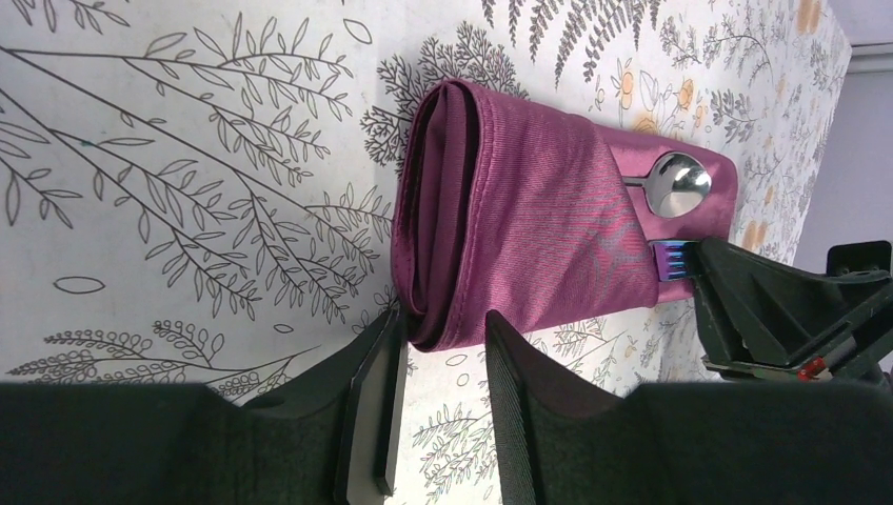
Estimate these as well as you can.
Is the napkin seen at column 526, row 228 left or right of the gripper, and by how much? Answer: Right: 3 cm
